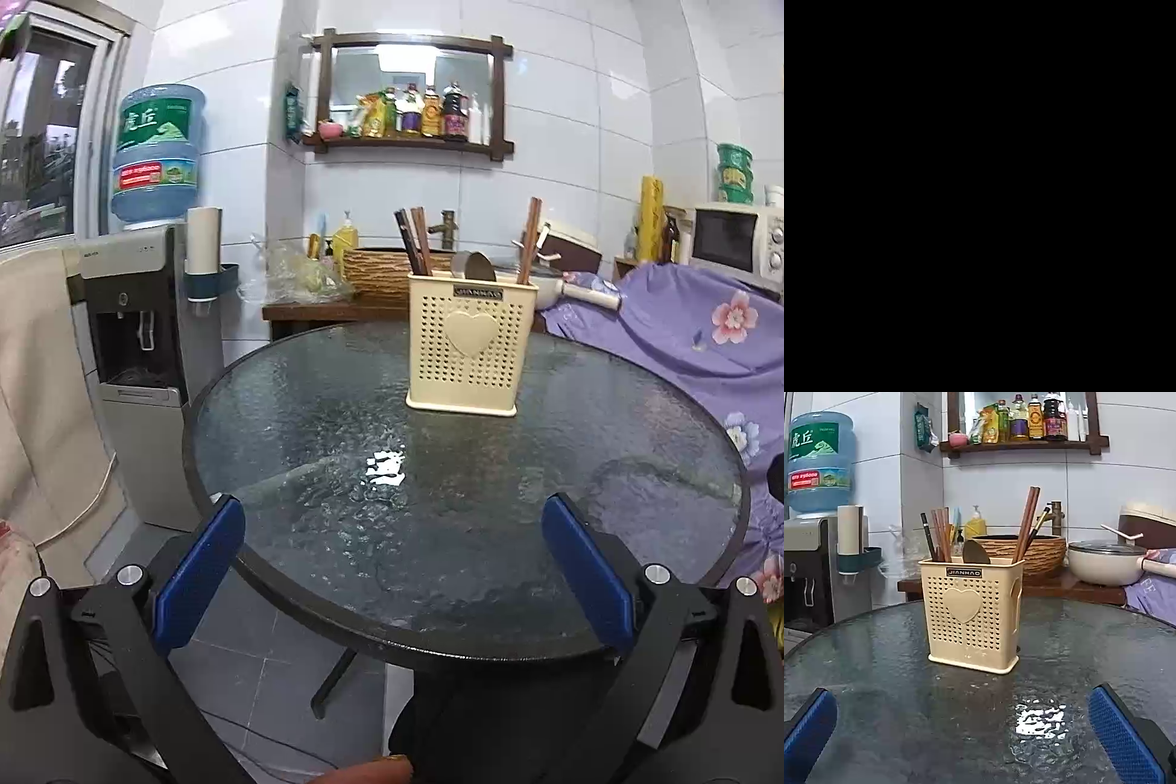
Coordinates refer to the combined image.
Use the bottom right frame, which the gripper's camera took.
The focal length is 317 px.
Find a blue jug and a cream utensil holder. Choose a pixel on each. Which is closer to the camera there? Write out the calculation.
Blue jug: at (820, 462), depth: about 96.6 cm
Cream utensil holder: at (973, 619), depth: about 43.6 cm
Comparison: 43.6 < 96.6
Closer to the camera: cream utensil holder
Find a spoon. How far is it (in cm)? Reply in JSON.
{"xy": [975, 553], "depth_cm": 44.1}
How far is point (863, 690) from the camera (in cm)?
39.9
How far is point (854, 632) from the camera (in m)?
0.624
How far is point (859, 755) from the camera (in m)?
0.273
